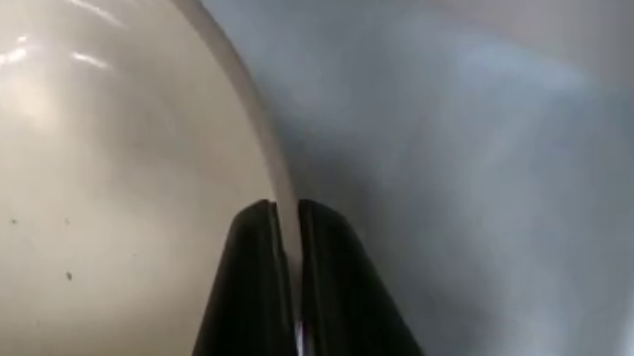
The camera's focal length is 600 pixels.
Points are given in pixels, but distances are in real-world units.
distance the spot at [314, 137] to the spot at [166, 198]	53.0cm
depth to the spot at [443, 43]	67.5cm
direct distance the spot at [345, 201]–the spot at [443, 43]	19.6cm
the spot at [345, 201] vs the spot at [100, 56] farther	the spot at [345, 201]
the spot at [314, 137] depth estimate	68.7cm
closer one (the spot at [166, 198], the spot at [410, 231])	the spot at [166, 198]
